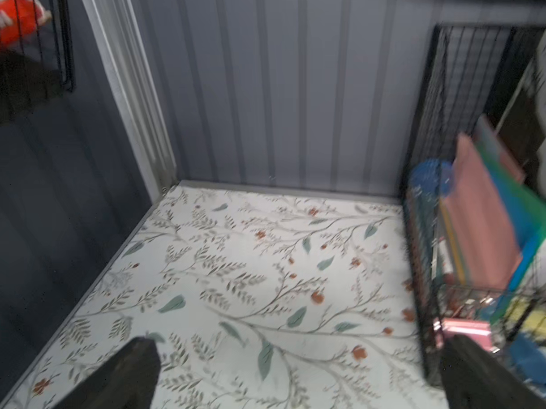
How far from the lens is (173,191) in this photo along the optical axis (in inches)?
21.75

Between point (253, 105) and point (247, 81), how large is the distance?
1.52 inches

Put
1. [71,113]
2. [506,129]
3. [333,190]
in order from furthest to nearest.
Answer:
[333,190] → [71,113] → [506,129]

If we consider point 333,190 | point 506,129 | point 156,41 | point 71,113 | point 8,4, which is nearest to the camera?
point 8,4

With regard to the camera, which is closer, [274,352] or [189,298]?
[274,352]

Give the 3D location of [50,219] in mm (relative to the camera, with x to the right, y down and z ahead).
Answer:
(-277, 15, 400)

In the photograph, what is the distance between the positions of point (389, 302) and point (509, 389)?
1.019ft

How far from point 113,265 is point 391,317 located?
368mm

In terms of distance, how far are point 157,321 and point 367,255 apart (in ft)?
0.894

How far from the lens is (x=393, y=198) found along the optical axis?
1.736ft

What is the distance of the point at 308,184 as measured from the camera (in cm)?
56.1

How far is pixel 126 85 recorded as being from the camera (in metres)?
0.482

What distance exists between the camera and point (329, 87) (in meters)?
0.444

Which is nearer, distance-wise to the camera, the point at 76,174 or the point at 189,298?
the point at 189,298

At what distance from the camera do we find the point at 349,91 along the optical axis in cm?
44.1

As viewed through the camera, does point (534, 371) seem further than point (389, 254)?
No

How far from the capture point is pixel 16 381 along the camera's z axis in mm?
378

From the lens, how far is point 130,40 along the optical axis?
0.457 m

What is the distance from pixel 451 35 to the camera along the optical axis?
0.362m

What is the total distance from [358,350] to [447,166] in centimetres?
27.1

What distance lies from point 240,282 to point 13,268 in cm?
25.2

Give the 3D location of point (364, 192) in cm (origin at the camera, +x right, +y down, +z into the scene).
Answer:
(17.0, -2.2, 54.1)

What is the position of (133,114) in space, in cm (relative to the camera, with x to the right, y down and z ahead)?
(-23.0, -14.2, 51.0)
